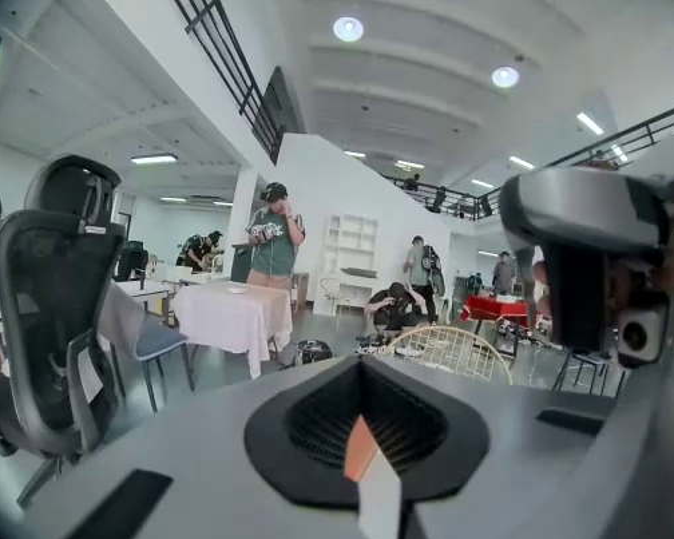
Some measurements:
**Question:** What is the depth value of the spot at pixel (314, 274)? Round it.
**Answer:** 3.8 metres

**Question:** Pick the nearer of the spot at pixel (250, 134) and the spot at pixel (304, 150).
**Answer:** the spot at pixel (250, 134)

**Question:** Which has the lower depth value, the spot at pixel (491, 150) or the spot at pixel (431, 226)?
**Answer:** the spot at pixel (431, 226)

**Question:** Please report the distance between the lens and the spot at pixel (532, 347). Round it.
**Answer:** 2.5 metres

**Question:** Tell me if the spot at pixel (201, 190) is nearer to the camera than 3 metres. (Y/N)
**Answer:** N

